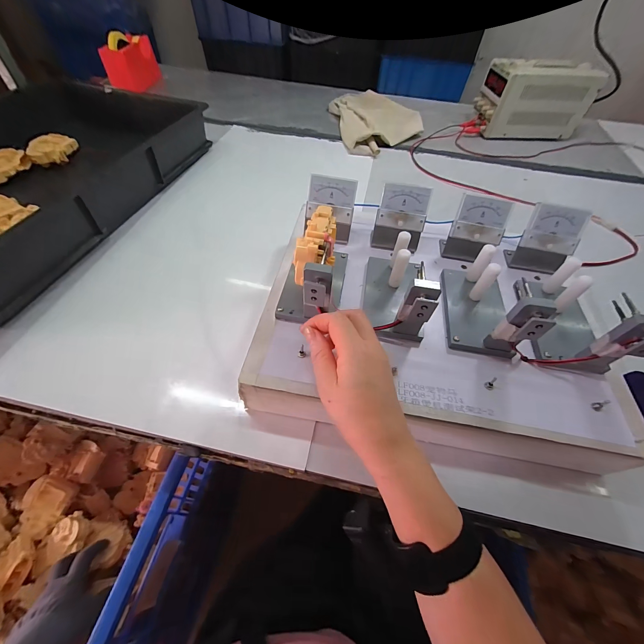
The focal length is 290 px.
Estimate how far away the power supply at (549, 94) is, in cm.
82.5
